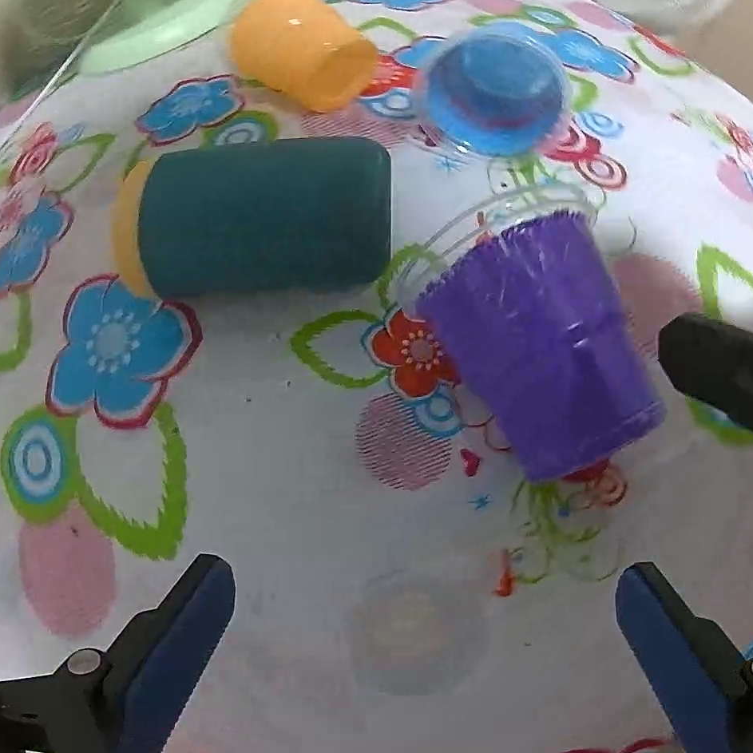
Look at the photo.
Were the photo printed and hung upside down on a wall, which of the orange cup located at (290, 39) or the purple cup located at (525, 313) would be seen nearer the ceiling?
the purple cup

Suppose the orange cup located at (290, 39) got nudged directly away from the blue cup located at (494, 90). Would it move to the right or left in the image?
left

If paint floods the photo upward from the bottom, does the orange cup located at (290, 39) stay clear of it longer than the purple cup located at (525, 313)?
yes

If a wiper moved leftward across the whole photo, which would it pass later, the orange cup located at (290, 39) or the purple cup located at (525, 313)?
the orange cup

